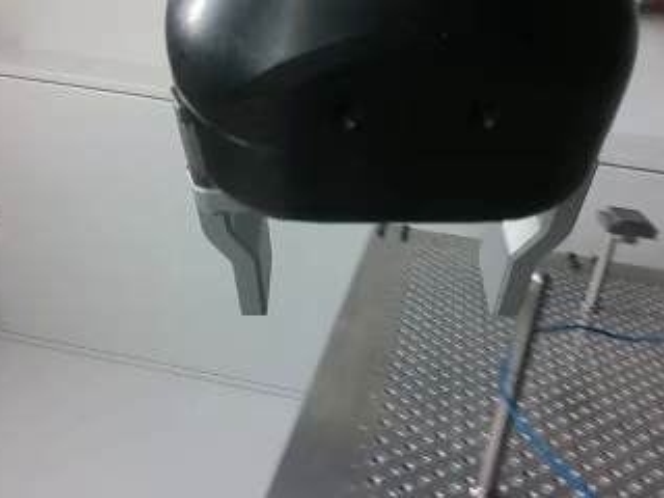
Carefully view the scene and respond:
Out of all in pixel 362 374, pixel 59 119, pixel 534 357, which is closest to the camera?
pixel 362 374

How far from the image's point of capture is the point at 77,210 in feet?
4.81

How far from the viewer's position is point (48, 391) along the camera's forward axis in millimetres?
1493

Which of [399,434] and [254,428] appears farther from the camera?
[254,428]

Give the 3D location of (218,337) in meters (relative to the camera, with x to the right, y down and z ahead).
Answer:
(-0.277, 0.217, 1.540)

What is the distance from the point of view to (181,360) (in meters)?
1.59

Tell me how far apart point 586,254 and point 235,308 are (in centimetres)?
78.4

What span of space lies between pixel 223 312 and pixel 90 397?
1.213 feet

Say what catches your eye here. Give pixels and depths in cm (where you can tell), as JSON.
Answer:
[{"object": "post", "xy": [511, 405], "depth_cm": 36.4}, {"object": "cable", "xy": [530, 432]}]

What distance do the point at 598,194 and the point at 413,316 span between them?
0.77 m

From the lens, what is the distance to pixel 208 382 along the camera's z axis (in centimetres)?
159.3

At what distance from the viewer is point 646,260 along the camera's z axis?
49.06 inches

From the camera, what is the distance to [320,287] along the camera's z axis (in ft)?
4.69

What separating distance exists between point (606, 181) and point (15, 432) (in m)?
1.32

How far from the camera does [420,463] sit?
42.0 centimetres

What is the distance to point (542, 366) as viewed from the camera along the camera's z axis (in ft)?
1.81

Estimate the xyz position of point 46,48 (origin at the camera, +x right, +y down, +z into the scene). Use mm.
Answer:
(-722, -506, 1620)

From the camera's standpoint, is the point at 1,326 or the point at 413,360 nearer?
the point at 413,360
